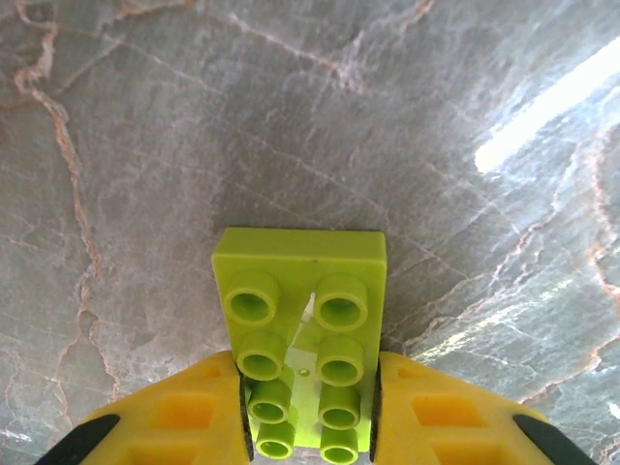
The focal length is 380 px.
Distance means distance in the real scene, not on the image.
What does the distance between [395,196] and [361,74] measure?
0.022 m

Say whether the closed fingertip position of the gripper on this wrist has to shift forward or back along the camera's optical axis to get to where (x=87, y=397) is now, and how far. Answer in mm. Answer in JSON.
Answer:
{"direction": "forward", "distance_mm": 22}

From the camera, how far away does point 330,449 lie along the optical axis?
9.5 centimetres

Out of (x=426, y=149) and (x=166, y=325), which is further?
(x=166, y=325)

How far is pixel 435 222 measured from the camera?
70mm

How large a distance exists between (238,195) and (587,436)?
0.366 ft

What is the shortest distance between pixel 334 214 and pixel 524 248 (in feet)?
0.121

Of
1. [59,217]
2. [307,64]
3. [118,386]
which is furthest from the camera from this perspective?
[118,386]

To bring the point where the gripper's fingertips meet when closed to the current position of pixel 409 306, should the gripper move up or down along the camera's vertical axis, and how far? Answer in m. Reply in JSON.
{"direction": "up", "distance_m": 0.018}

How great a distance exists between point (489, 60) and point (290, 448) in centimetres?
9.2

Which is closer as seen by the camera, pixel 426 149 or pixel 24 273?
pixel 426 149

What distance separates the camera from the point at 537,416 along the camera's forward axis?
0.063m

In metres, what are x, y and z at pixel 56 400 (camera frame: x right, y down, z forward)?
(-0.081, 0.054, 0.118)

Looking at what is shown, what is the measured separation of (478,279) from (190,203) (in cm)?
5.9

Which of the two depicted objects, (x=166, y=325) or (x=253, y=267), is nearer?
(x=253, y=267)

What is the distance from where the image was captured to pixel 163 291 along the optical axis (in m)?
0.087

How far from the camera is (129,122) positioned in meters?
0.066

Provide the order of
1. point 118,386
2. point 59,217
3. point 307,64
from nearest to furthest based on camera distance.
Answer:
1. point 307,64
2. point 59,217
3. point 118,386

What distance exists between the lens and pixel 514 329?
0.272 ft

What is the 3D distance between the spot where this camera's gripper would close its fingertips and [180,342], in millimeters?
35

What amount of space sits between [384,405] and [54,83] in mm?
79

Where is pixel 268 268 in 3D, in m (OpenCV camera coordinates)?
(-0.008, 0.007, 0.068)

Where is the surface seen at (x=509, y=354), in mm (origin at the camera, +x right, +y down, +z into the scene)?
(45, 29, 87)

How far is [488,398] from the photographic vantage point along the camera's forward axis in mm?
68

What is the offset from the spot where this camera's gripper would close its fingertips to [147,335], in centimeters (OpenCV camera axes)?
(-4.3, -0.8, 0.3)

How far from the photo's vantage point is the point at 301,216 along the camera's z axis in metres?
0.073

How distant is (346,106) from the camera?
61 mm
